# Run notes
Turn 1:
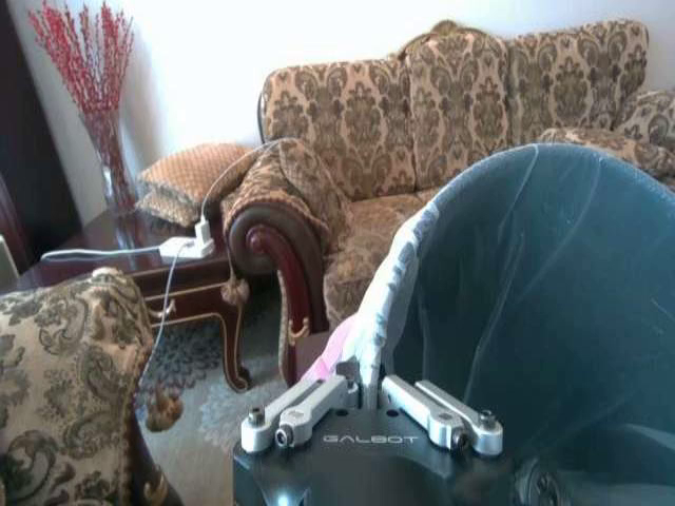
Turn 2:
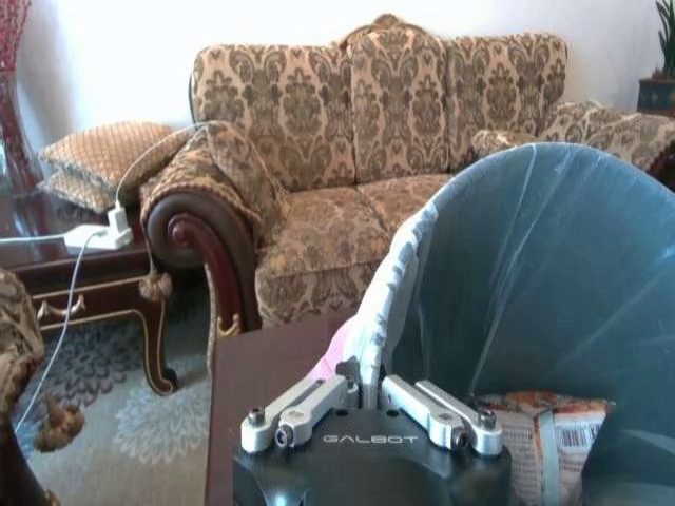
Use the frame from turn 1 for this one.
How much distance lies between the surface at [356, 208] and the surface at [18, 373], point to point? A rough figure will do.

1.3 m

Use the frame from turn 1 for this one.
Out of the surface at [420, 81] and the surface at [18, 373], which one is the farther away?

The surface at [420, 81]

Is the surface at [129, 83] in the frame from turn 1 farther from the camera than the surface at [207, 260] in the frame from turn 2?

Yes

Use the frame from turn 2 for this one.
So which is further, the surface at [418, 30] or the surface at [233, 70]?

The surface at [418, 30]

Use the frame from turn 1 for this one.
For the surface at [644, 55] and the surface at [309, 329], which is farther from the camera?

The surface at [644, 55]

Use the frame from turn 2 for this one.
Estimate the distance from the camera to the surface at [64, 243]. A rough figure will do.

1.2 m

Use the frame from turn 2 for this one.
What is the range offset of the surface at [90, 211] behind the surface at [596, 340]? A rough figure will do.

1.2 m

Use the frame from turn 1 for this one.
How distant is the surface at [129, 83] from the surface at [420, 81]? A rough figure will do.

1.6 m

